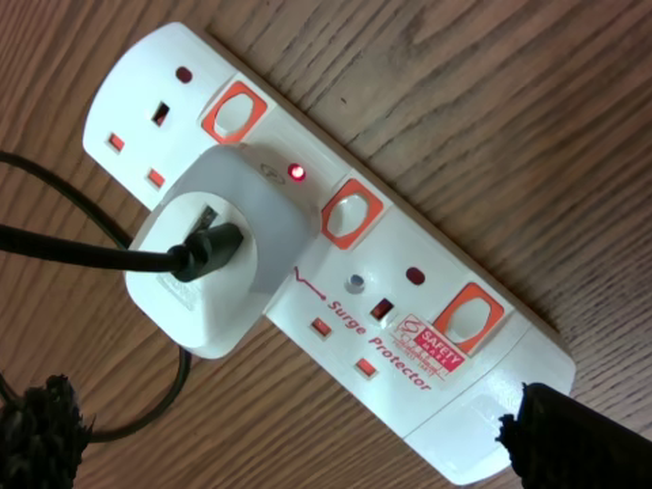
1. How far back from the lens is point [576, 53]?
about 5.8 inches
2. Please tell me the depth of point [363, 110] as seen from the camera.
about 6.6 inches
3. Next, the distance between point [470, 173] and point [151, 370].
about 7.3 inches
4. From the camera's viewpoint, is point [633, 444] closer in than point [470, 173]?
yes
